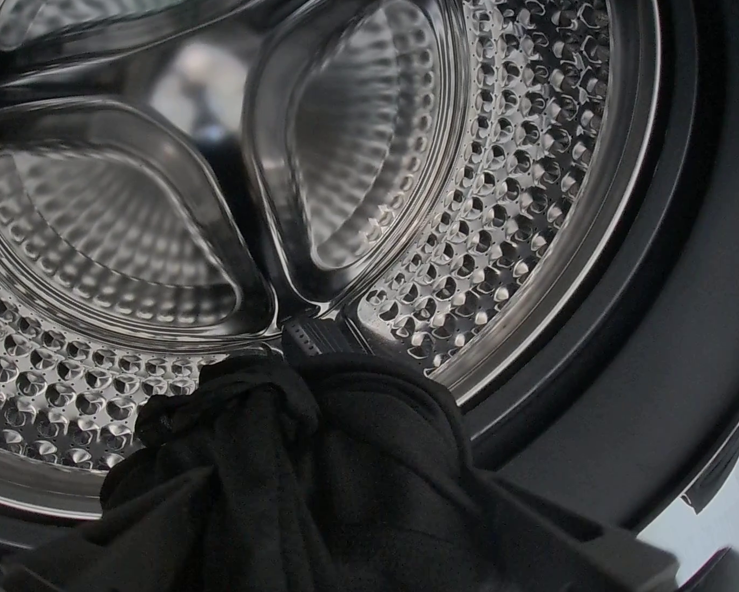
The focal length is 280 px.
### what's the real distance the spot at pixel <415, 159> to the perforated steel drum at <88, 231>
0.322 m

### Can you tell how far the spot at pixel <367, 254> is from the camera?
0.318 m

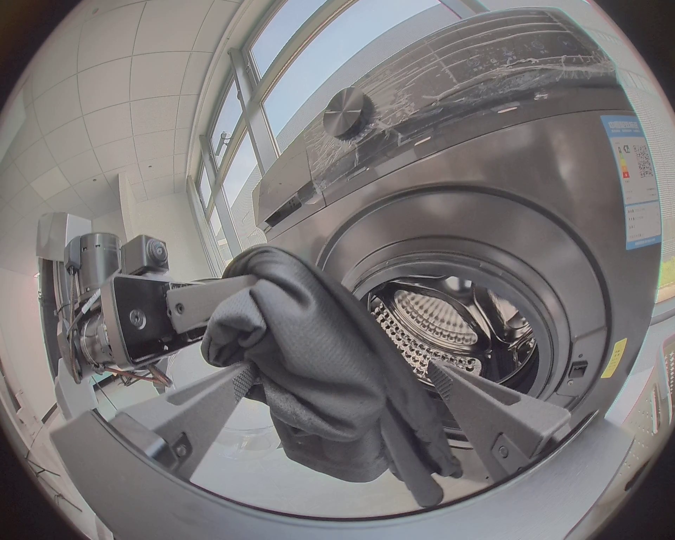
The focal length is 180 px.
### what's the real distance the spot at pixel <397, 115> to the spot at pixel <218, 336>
0.215 m

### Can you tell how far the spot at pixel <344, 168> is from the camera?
0.189 m

